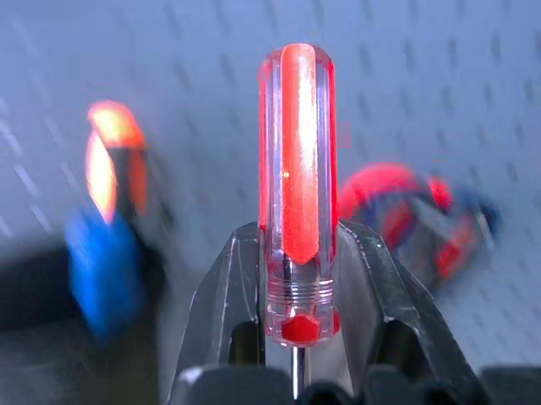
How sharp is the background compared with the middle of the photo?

The background is much blurrier

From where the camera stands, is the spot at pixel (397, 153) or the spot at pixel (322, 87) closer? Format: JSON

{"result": "spot at pixel (322, 87)"}

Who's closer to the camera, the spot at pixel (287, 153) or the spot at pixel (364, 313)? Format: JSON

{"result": "spot at pixel (364, 313)"}

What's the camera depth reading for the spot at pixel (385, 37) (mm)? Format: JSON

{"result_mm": 175}

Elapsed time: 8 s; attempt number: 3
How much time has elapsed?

The elapsed time is 8 seconds.

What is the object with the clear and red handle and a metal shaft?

It is a screwdriver.

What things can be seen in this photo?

Screwdriver, gripper jaws, blurry coloured objects, patterned grey surface

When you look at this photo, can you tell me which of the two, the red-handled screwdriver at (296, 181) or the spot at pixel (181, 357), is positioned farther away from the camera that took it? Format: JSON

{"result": "red-handled screwdriver at (296, 181)"}

